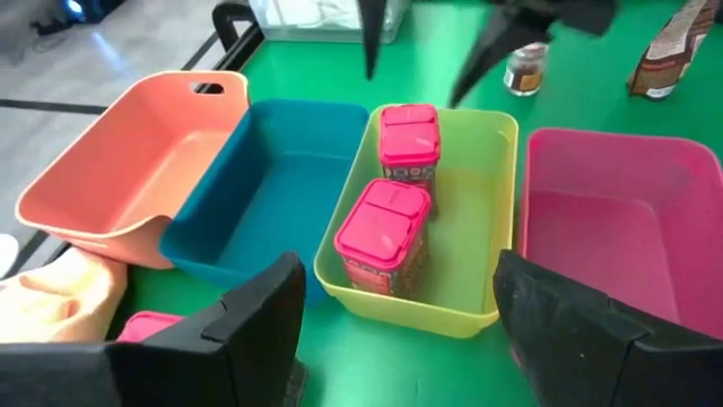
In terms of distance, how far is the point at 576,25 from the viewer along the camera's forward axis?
0.199 metres

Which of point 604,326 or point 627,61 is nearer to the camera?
point 604,326

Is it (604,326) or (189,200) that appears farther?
(189,200)

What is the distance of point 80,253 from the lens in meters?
0.330

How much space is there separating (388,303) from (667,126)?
15.39 inches

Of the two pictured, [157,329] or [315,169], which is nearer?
[157,329]

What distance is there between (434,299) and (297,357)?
0.118 m

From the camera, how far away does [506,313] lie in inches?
3.80

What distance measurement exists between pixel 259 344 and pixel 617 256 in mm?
317

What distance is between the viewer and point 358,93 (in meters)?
0.527

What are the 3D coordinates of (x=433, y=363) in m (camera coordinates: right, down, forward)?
(0.051, 0.116, 0.271)

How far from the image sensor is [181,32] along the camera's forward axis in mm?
3016

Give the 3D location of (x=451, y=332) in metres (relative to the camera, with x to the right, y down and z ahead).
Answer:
(0.063, 0.091, 0.267)

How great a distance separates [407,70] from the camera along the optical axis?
1.791 ft

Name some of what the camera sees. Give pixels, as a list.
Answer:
- yellow-green tray (498, 216)

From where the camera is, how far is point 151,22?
320.3cm

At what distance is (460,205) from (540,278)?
0.265m

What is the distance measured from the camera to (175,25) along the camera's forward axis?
10.174 ft
